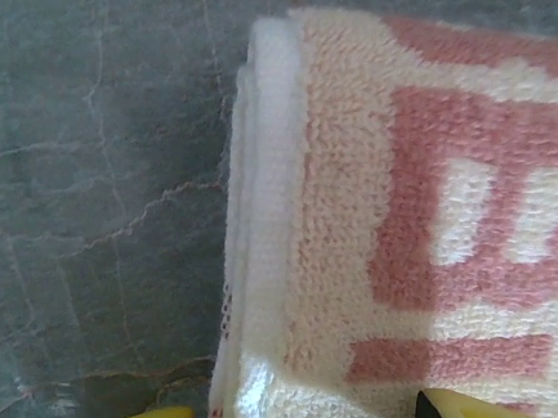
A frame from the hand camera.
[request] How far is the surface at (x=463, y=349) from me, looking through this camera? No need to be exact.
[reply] That's 0.09 meters.
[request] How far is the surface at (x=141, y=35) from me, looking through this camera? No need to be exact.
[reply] That's 0.09 meters.
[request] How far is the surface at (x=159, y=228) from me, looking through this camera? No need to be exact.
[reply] That's 0.10 meters.
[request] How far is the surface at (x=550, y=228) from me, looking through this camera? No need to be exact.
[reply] That's 0.08 meters.
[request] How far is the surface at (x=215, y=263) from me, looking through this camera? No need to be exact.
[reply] That's 0.10 meters.
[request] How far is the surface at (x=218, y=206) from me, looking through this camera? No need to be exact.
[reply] That's 0.10 meters.
